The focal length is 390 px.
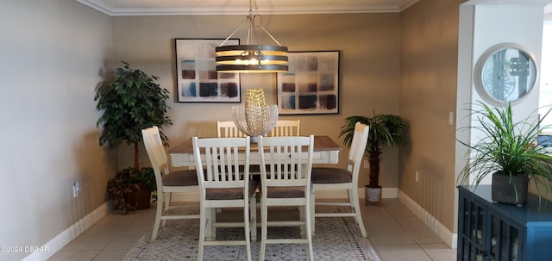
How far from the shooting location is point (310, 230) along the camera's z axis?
312 centimetres

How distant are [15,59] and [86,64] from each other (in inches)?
44.8

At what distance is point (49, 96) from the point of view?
3127mm

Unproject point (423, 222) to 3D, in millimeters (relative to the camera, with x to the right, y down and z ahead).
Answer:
(1421, 887, 3762)

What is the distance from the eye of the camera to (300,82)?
4.52m

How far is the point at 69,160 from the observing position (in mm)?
3449

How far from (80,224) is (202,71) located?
2.01 metres

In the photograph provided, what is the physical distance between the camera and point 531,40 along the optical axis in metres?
2.96

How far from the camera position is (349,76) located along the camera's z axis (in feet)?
14.9

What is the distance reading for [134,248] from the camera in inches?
127

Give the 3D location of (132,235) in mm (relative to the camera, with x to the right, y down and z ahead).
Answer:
(-1295, 949, 3529)

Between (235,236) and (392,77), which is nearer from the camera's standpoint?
(235,236)

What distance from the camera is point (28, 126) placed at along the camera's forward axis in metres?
2.84

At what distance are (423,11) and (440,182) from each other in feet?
5.40

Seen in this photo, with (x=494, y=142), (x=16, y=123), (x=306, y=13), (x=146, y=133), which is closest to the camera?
(x=494, y=142)

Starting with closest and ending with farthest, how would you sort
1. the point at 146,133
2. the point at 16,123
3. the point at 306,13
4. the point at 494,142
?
1. the point at 494,142
2. the point at 16,123
3. the point at 146,133
4. the point at 306,13

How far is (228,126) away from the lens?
13.5 ft

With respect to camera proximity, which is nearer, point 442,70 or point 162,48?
point 442,70

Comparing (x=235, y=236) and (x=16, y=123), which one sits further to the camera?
(x=235, y=236)

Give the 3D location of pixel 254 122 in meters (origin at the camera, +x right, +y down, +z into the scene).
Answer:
(-0.19, -0.07, 3.34)

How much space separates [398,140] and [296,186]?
168 cm

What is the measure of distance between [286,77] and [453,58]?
1896 mm

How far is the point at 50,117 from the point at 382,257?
9.34 feet
